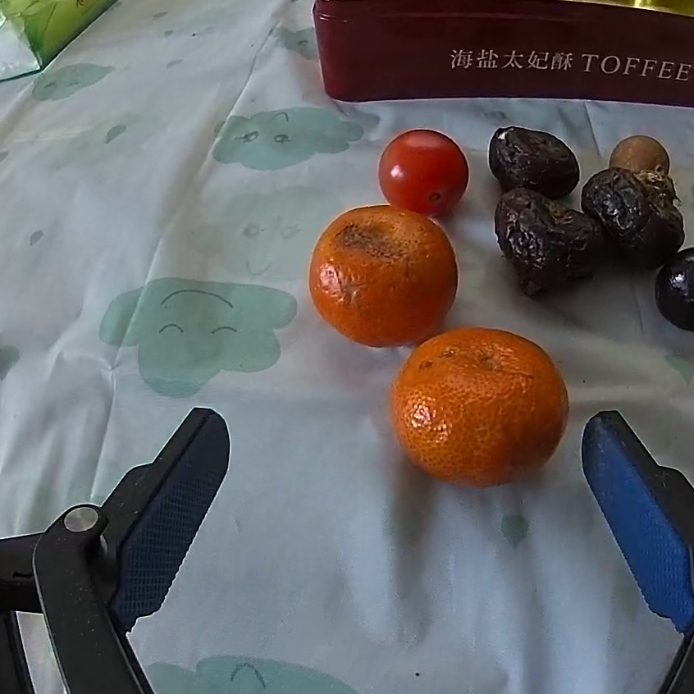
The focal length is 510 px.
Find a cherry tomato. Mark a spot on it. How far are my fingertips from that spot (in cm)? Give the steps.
Where the fingertips would meet: at (405, 406), depth ≈ 13.1 cm
Cherry tomato: at (423, 172), depth ≈ 16.3 cm
Forward = object depth - fingertip depth = 16.3 - 13.1 = 3.2 cm
Right of the fingertips ≈ 0.6 cm
Down from the fingertips ≈ -6.8 cm
Total distance = √(forward² + right² + down²) = √(3.2² + 0.6² + (-6.8)²) = 7.5 cm
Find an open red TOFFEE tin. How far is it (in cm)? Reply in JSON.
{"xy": [534, 70], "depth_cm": 21.2}
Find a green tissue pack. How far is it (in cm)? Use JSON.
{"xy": [46, 0], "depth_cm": 26.8}
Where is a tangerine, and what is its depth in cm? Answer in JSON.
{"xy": [478, 406], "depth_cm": 10.5}
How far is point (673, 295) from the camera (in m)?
0.142
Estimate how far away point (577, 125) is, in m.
0.211
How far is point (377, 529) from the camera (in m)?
0.117
